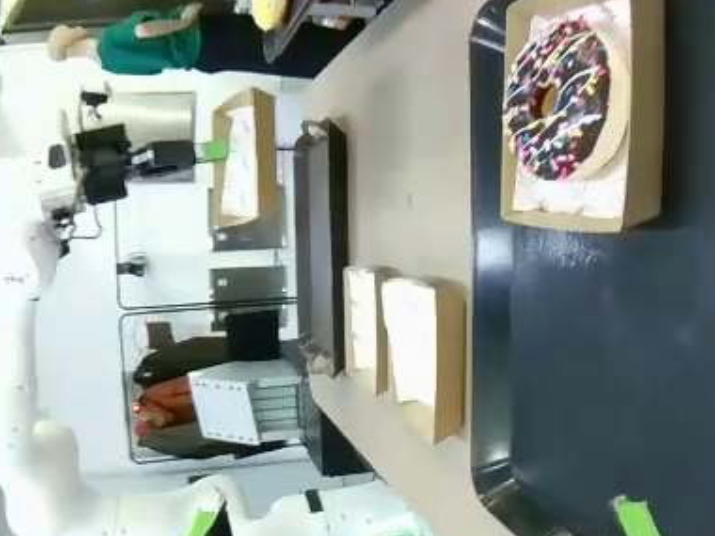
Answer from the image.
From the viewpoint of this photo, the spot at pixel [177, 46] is 2775 millimetres away.
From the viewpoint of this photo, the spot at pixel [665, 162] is 334 millimetres away.
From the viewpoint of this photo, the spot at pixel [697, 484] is 310 millimetres away.
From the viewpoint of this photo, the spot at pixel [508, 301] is 506 millimetres away.
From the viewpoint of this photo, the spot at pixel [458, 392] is 609 millimetres away.
